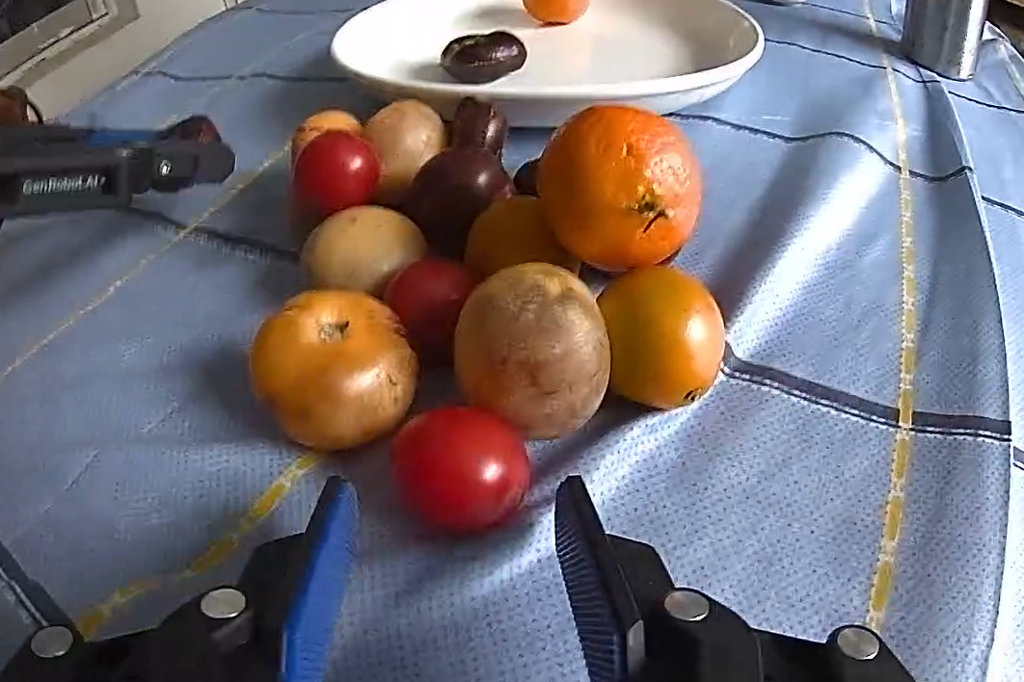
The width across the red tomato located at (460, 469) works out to 3.0 centimetres.
